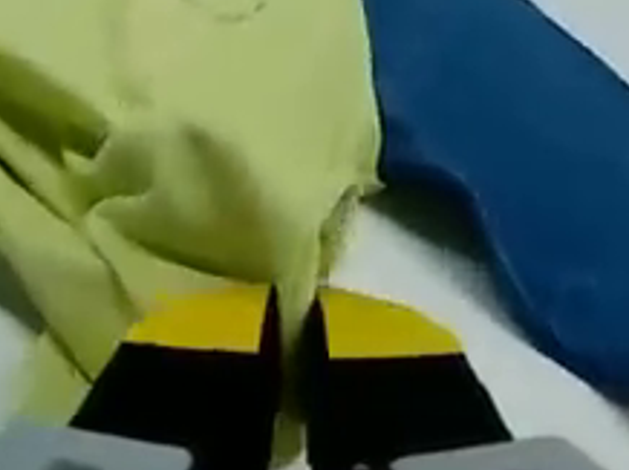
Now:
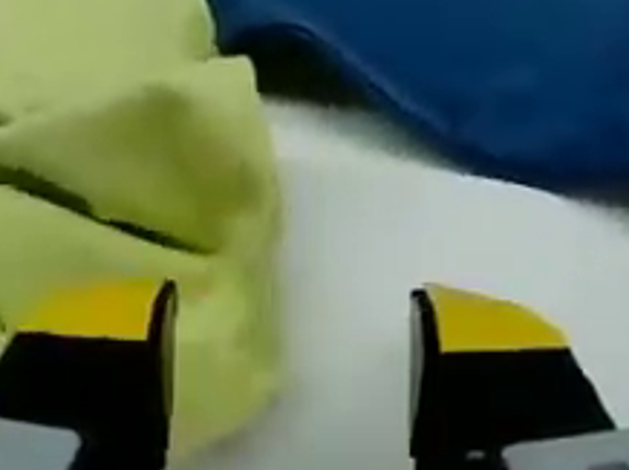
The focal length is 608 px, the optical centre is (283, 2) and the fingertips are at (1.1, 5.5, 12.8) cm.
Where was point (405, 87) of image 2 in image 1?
[512, 258]
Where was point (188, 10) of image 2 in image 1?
[361, 121]
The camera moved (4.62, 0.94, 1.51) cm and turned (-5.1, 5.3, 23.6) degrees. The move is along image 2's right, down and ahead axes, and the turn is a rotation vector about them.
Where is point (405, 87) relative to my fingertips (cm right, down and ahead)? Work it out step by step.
In image 1: (512, 258)
Lens distortion: too large to triangulate
Estimated depth ~ 16.9 cm
Right of the camera = (x - centre x) * depth / focal length = (405 - 283) * 16.9 / 608 = 3.4 cm
Down from the camera = (y - centre y) * depth / focal length = (87 - 2) * 16.9 / 608 = 2.4 cm
Offset = (right, down, depth) - fingertips = (3.4, 2.4, 16.9) - (1.1, 5.5, 12.8) = (2.3, -3.1, 4.1) cm
Would the fingertips close on that exact spot? no
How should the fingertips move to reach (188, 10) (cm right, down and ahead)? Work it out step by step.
In image 1: (361, 121)
Lens distortion: small
With the camera's turn undone = (361, 121) rotated by (5.1, -5.3, -23.6) degrees = (335, 37)
Parallax in x = 335 - 188 = 147 px
Pixels from centre = 335 - 283 = 52 px
Depth = (focal length * move right - pixels from centre * move ahead) / parallax = (608 * 4.62 - 52 * 1.51) / 147 = (2808.96 - 78.52) / 147 = 2730.44 / 147 = 18.6 cm
Right of the camera = (x - centre x) * depth / focal length = (188 - 283) * 18.6 / 608 = -2.9 cm
Down from the camera = (y - centre y) * depth / focal length = (10 - 2) * 18.6 / 608 = 0.2 cm
Offset = (right, down, depth) - fingertips = (-2.9, 0.2, 18.6) - (1.1, 5.5, 12.8) = (-4.0, -5.3, 5.8) cm
Would the fingertips close on that exact spot? no
